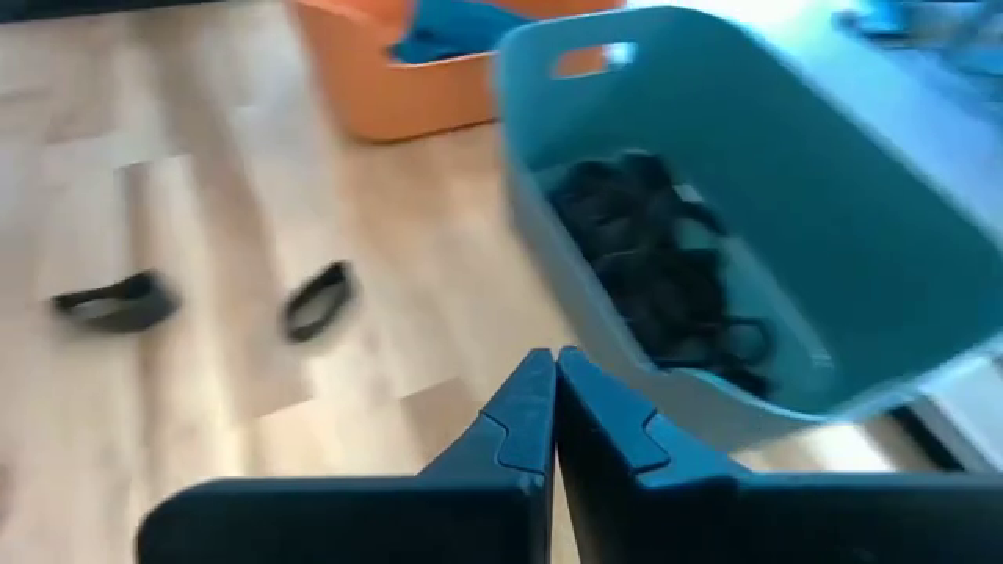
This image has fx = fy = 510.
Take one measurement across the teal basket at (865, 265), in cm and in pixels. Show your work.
Real size: about 26.5 cm
Edges: (500, 52), (912, 396)
Size in pixels = sqrt((912 - 500)^2 + (396 - 52)^2) = 537 px
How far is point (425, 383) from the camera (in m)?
0.300
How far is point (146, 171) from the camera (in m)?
0.369
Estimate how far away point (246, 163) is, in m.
0.385
